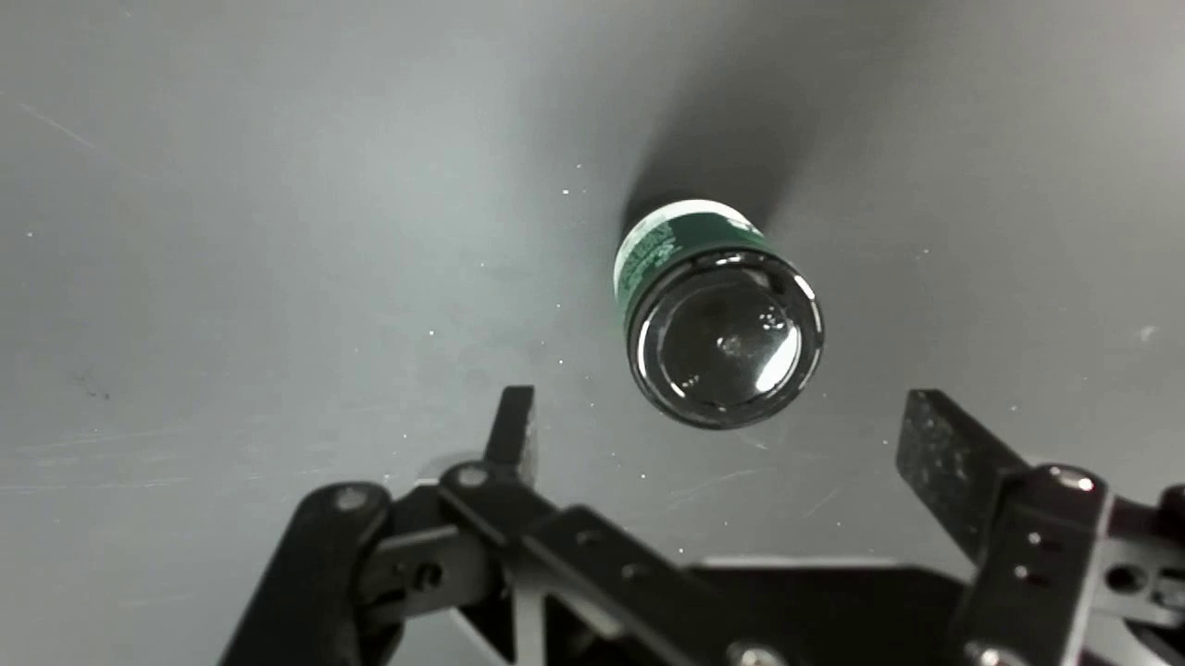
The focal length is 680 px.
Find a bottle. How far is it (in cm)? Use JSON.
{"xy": [722, 317], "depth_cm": 20.9}
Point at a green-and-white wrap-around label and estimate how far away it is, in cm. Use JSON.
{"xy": [692, 228], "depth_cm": 23.3}
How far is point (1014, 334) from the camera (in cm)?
34.9
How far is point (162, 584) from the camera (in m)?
0.386
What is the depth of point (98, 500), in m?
0.363
